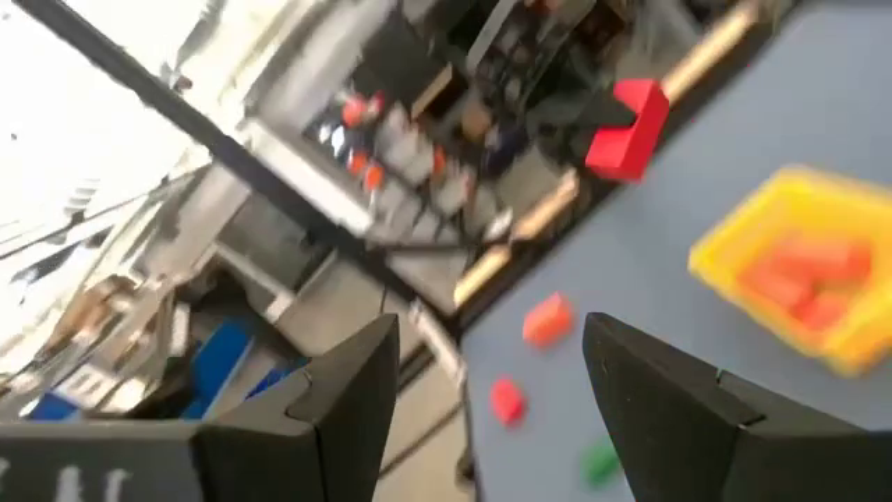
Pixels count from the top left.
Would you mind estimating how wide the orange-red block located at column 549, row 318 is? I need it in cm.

7.4

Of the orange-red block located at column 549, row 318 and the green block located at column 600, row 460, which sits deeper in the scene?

orange-red block

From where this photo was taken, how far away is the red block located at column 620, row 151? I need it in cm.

29.3

